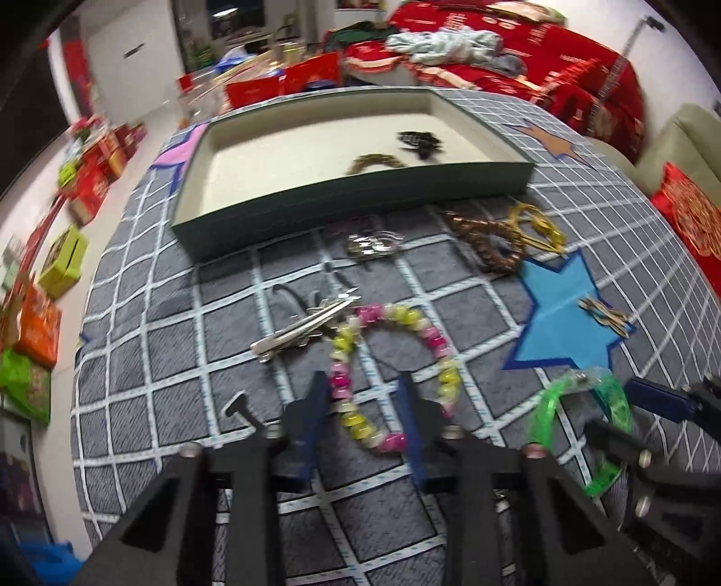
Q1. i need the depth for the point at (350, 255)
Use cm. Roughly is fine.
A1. 17 centimetres

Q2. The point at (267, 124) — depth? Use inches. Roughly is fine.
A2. 10 inches

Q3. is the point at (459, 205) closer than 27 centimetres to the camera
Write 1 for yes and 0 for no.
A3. 1

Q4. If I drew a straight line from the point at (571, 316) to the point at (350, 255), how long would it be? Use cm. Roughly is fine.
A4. 15 centimetres

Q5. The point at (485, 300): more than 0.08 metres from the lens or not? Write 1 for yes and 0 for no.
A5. 1

